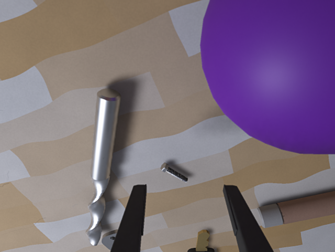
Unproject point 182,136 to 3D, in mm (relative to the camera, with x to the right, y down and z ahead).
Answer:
(8, 6, 134)

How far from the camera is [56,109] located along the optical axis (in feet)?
0.402

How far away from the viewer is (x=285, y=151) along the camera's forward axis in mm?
141

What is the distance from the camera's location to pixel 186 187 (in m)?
0.155

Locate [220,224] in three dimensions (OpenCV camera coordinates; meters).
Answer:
(0.037, 0.069, 0.177)

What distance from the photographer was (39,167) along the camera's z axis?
14.3cm

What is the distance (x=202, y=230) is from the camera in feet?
0.587

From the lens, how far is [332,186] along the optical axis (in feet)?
0.519

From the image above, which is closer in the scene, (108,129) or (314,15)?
(314,15)

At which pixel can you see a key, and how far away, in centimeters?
[202, 242], 18.4 centimeters

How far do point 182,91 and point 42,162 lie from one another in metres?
0.089

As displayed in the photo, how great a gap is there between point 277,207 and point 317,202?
0.024m

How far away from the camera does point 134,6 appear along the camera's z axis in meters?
0.098

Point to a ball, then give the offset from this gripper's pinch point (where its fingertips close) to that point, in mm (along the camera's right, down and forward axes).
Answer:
(274, 69), offset (14, -39, -61)

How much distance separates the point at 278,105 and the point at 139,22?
69mm

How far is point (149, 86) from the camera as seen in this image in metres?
0.117

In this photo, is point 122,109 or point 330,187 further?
point 330,187

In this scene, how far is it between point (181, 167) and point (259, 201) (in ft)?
0.201

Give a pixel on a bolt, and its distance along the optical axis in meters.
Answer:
(172,172), 0.143 meters

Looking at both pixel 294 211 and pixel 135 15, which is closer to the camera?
pixel 135 15
